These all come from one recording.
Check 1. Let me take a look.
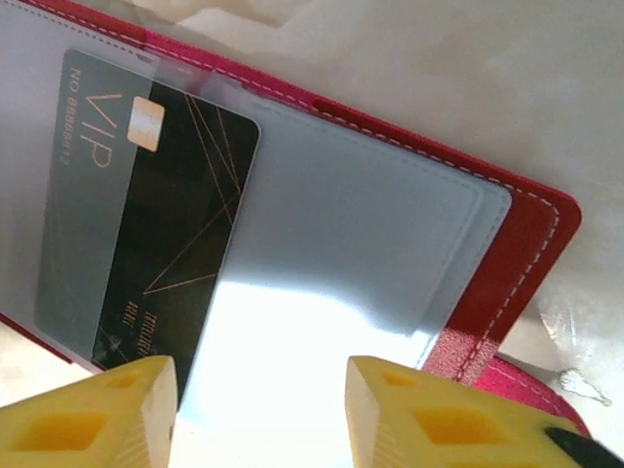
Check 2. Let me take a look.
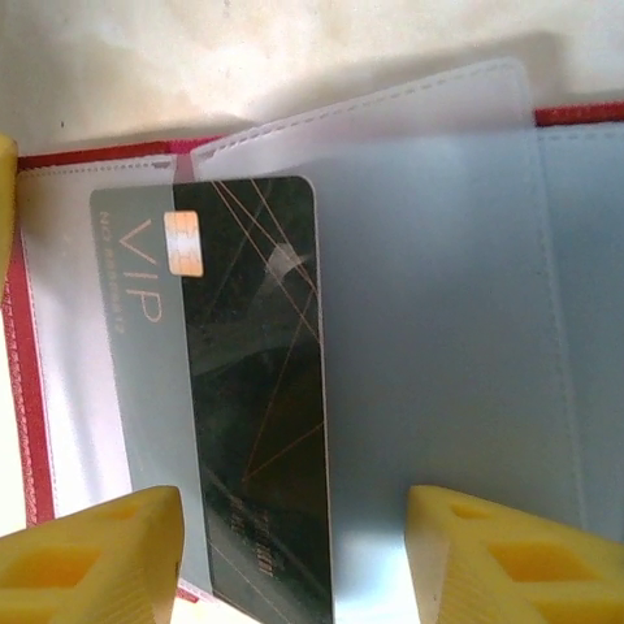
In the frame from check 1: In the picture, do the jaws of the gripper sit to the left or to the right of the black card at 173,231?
right
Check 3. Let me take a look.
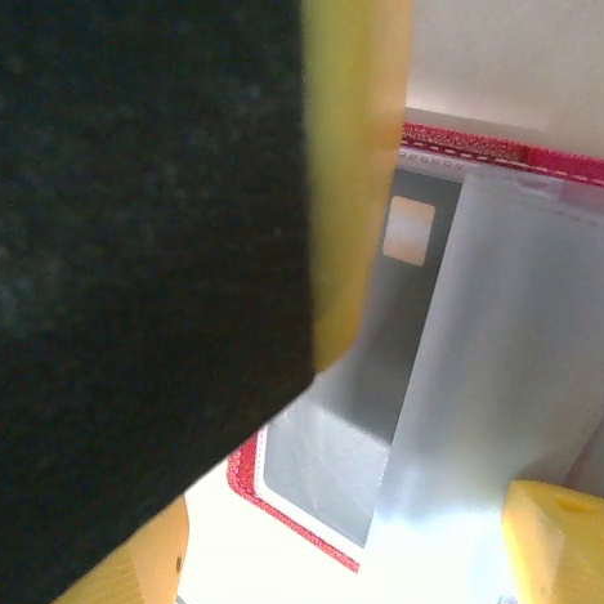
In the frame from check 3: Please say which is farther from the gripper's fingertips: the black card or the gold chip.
the black card
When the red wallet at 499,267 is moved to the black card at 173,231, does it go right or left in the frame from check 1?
left
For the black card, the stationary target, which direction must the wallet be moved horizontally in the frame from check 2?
right
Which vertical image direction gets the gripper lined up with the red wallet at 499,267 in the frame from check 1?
up
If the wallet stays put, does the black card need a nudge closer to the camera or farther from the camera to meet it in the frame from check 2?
farther
